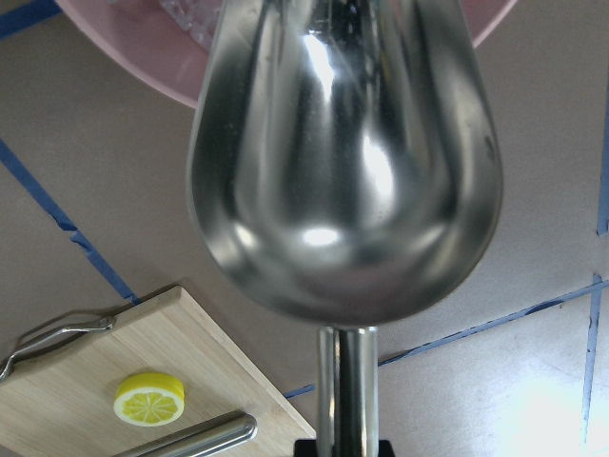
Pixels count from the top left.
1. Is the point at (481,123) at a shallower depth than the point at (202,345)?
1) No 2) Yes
2
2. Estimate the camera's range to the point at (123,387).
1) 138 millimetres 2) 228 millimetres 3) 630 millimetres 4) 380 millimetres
4
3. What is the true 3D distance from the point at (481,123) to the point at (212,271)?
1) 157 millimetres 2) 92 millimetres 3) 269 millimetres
3
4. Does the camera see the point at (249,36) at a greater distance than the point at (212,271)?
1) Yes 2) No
2
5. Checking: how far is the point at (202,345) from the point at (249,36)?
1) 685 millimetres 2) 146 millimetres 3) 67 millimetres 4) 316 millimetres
4
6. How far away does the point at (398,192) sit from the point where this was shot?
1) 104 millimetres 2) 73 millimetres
1
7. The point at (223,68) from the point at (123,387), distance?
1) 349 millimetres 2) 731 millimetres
1
